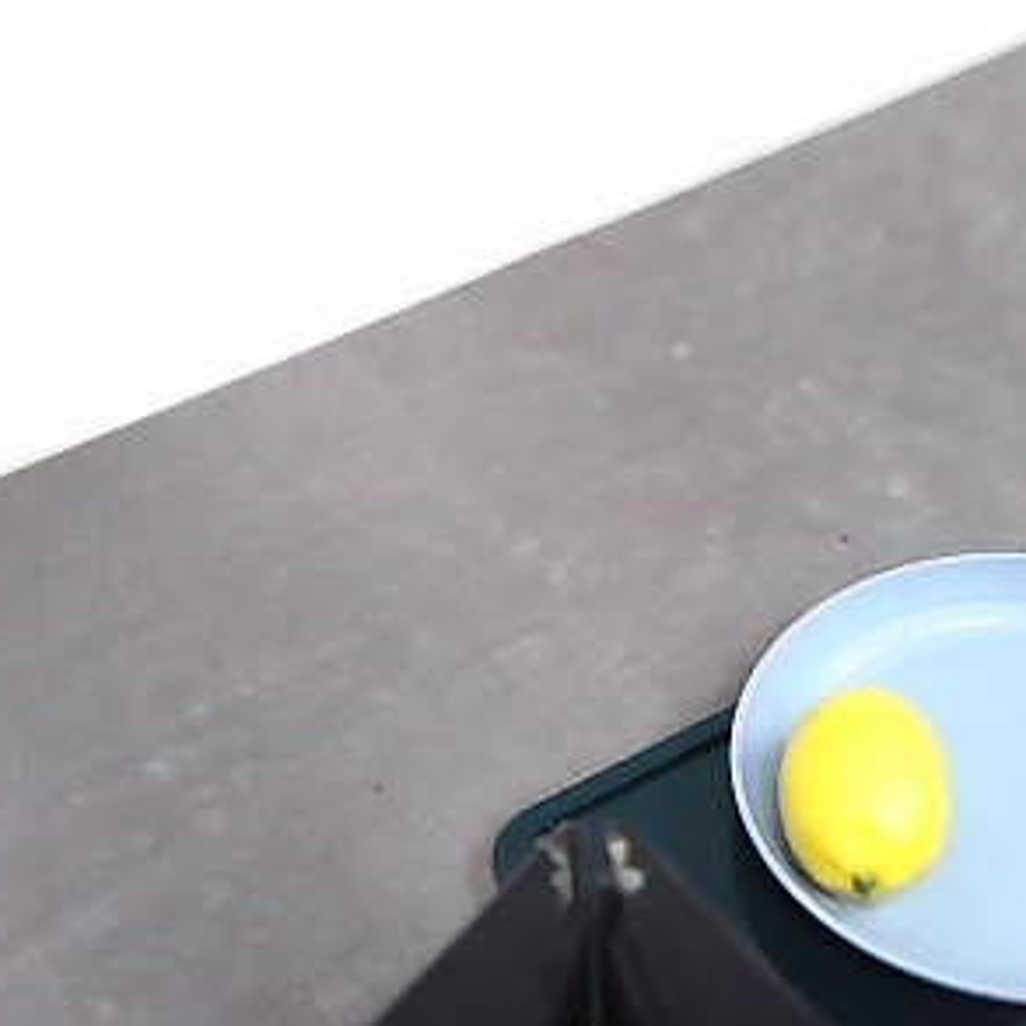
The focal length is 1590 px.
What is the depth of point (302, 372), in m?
0.817
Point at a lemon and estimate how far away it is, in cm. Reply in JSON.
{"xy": [866, 768], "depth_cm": 52.4}
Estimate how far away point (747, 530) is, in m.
0.701
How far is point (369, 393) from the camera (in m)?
0.799
